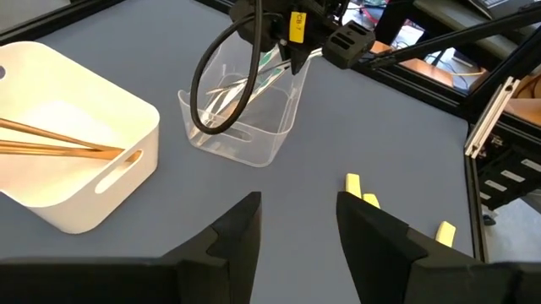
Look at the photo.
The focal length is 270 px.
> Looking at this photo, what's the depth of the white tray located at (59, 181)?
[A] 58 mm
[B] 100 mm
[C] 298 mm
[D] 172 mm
[C]
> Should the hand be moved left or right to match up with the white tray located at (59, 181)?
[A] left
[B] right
[A]
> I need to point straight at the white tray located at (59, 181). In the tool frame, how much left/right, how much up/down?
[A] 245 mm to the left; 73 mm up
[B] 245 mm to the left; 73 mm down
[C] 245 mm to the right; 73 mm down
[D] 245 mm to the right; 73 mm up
[B]
